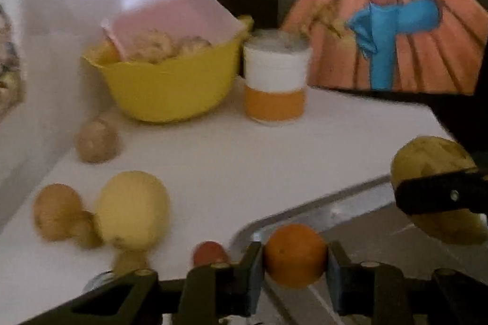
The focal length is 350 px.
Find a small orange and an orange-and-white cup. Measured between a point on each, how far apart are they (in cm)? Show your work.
Small orange: pixel (295, 254), depth ≈ 13.5 cm
Orange-and-white cup: pixel (277, 59), depth ≈ 38.3 cm
Difference in the image plane ≈ 15.5 cm
Depth difference = 38.3 - 13.5 = 24.8 cm
Distance = √(difference in the image plane² + depth difference²) = √(15.5² + 24.8²) = 29.2 cm
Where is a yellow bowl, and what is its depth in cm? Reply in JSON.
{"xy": [177, 88], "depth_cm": 36.1}
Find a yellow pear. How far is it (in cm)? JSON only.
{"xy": [132, 207], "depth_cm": 21.3}
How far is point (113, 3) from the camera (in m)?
0.42
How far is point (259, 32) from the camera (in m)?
0.41
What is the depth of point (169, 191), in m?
0.30
